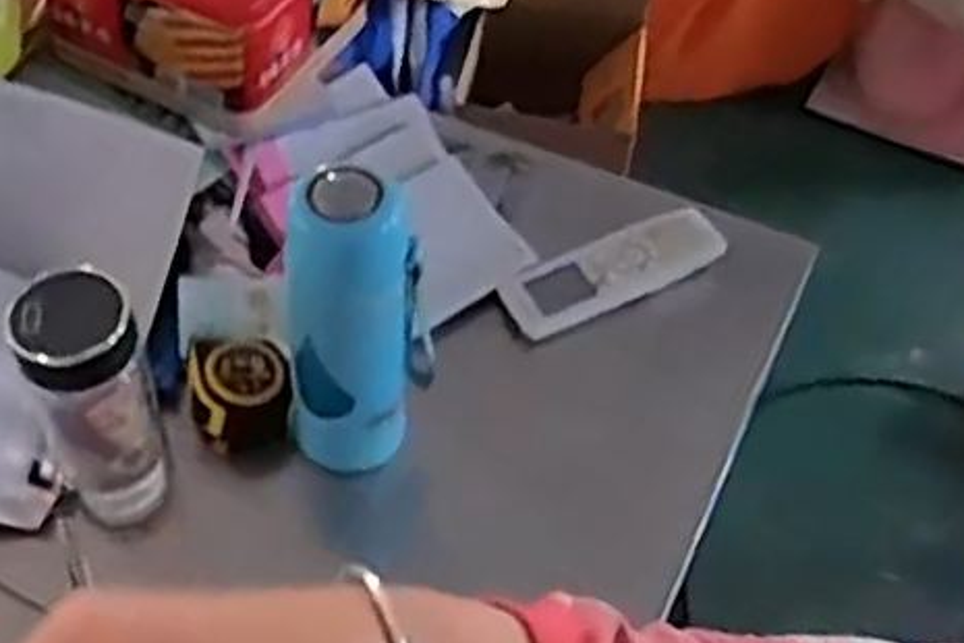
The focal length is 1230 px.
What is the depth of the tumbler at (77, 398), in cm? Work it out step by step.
Edges: (48, 273), (146, 522)
True span ~ 15.3 cm
Span in pixels = sqrt((146 - 48)**2 + (522 - 273)**2) = 268 px
Distance = focal length * true span / span in pixels = 1230 * 15.3 / 268 = 70.2 cm
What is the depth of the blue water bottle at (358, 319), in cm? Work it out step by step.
Edges: (350, 164), (350, 476)
True span ~ 18.2 cm
Span in pixels = 476 - 164 = 312 px
Distance = focal length * true span / span in pixels = 1230 * 18.2 / 312 = 71.8 cm
